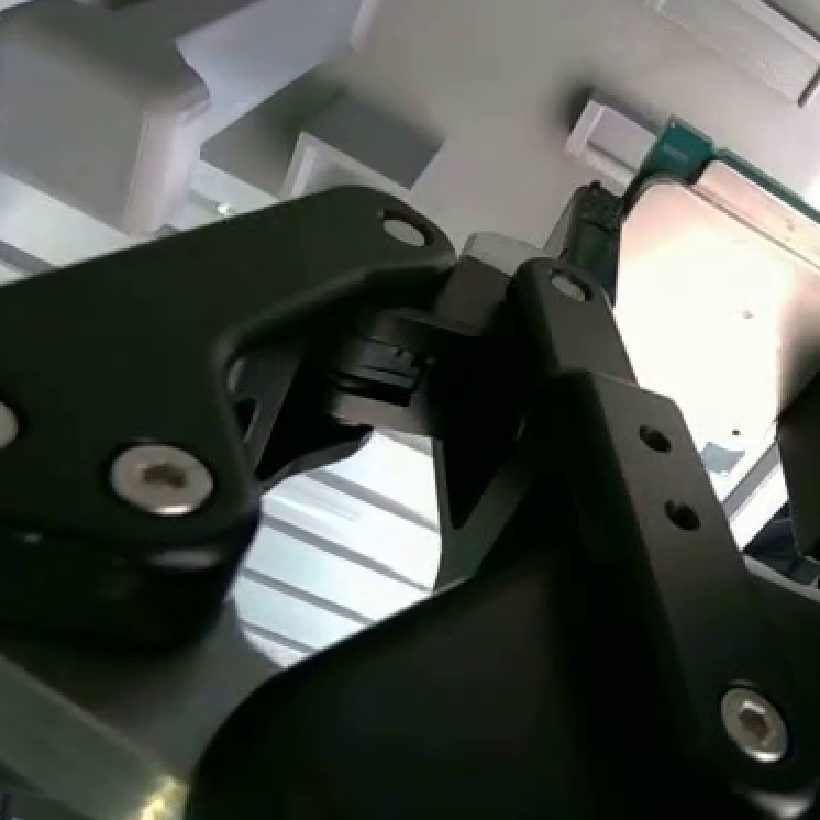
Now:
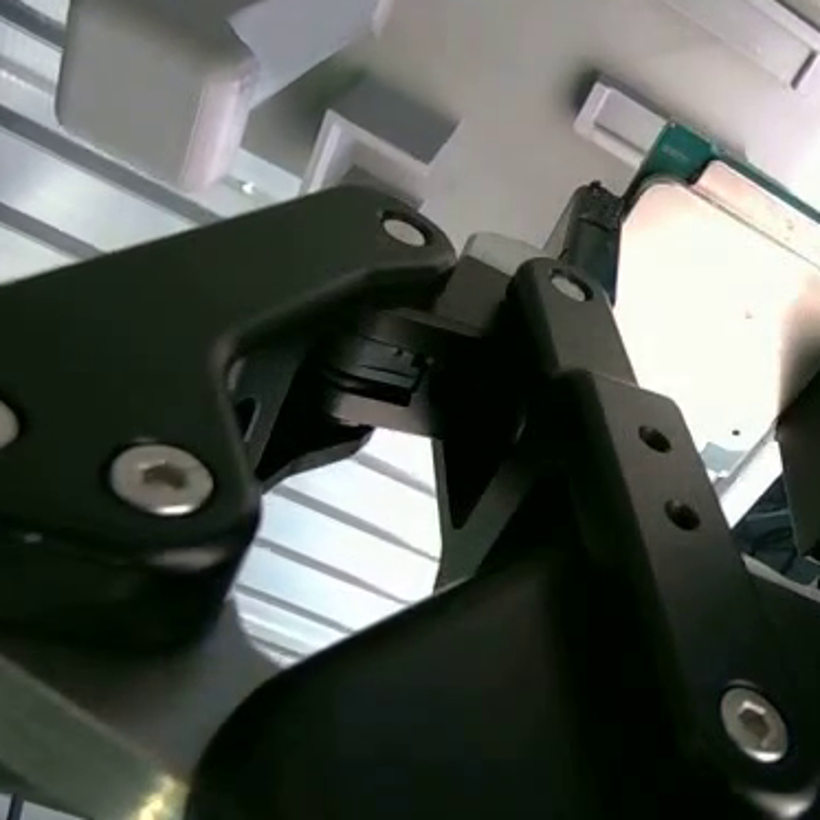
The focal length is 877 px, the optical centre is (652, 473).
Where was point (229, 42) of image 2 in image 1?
[175, 71]
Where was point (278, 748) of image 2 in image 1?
on the gripper
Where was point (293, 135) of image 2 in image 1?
[268, 153]
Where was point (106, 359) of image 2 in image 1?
on the gripper
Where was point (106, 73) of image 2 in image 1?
[35, 105]
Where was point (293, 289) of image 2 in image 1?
on the gripper
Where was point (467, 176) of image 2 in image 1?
[453, 198]
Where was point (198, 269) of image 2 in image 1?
on the gripper
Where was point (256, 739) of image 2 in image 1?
on the gripper
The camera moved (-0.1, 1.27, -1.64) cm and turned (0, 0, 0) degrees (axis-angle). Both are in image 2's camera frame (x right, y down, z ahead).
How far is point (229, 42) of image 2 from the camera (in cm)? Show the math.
Same point in image 1: (175, 71)
Lens distortion: too large to triangulate
Depth ≈ 15.8 cm
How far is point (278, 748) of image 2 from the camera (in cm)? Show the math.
Same point in image 1: it moves with the camera, so can't triangulate
Depth ≈ 5.7 cm
